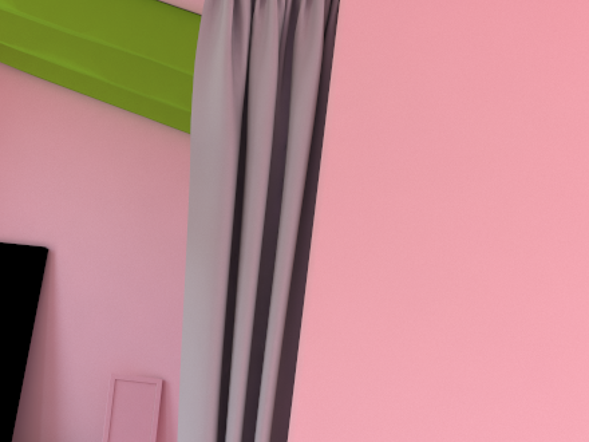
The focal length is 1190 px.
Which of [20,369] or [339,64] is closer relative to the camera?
[339,64]

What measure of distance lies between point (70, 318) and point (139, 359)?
2.21 feet

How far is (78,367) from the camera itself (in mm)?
9340

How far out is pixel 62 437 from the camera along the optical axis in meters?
9.31

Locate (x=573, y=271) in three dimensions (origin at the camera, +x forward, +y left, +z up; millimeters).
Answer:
(2869, -662, -121)

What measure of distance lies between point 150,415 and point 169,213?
159 centimetres

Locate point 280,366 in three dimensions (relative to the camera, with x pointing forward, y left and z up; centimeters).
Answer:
(319, 4, -39)

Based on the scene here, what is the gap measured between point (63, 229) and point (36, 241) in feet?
0.82

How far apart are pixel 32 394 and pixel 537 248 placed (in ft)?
23.5

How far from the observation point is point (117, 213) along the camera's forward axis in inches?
371

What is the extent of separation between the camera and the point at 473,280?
2.91 m

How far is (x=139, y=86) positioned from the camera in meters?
7.51

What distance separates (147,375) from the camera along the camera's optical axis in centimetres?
923

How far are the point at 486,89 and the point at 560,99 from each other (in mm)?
175

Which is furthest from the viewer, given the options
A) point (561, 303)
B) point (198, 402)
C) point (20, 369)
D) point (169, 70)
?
point (20, 369)

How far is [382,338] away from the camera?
9.62 feet

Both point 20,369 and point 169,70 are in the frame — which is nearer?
point 169,70

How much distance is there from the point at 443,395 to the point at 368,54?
87 cm

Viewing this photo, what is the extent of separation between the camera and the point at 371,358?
2931 mm

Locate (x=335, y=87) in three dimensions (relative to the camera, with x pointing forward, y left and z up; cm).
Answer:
(302, -10, 33)

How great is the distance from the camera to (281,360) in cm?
319

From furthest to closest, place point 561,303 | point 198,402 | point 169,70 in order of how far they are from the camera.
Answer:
1. point 169,70
2. point 198,402
3. point 561,303

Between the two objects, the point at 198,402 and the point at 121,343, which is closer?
the point at 198,402
